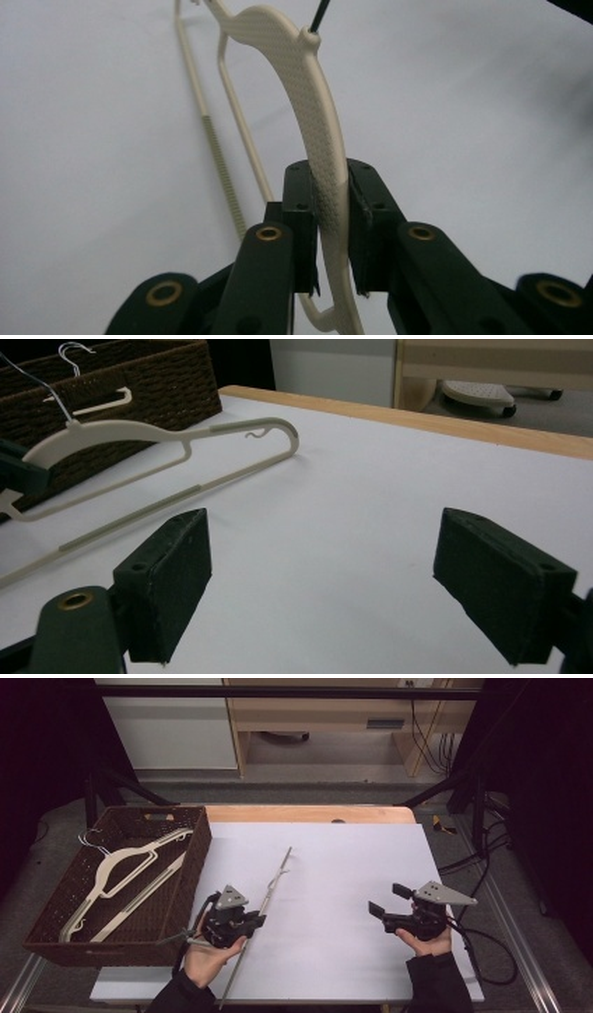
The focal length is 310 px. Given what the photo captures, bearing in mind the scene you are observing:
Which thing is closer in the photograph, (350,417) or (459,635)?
(459,635)

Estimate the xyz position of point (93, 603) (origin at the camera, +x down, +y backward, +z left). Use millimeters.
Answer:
(19, -60, 40)

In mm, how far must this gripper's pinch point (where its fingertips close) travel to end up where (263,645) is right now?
132

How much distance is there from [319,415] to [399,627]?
0.363 metres

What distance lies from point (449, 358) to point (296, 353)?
2.530 ft

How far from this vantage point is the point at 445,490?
0.302 meters

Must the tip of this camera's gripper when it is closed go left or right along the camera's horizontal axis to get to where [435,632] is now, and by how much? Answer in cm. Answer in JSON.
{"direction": "right", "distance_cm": 8.2}

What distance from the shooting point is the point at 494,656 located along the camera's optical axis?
18.0 cm

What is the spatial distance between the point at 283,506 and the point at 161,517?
135 millimetres

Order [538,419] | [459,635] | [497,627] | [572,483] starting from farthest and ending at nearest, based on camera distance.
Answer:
[538,419] > [572,483] > [459,635] > [497,627]

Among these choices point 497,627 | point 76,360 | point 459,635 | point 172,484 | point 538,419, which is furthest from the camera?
point 538,419

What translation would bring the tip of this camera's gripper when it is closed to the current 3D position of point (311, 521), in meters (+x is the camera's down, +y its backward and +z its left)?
(0.008, -0.182, -0.006)

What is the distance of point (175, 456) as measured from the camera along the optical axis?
43.9 centimetres

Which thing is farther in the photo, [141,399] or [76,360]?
[76,360]

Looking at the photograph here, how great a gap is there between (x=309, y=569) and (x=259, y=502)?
108 millimetres

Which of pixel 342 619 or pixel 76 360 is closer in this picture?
pixel 342 619

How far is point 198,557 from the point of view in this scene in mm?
87

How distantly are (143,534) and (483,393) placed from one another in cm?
182.9

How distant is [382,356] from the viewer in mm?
1379

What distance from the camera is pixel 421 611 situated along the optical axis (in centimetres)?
20.8

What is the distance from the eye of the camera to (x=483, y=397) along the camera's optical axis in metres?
1.573

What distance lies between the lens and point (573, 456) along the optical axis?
1.127 ft

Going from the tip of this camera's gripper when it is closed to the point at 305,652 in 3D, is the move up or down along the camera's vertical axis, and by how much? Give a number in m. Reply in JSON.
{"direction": "down", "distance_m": 0.089}

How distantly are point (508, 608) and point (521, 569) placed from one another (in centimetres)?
1.1

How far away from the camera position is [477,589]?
3.24 inches

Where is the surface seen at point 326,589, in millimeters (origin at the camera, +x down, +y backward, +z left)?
(64, -233, -23)

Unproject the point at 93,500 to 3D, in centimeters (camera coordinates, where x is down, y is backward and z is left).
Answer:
(-0.7, -37.6, 25.3)
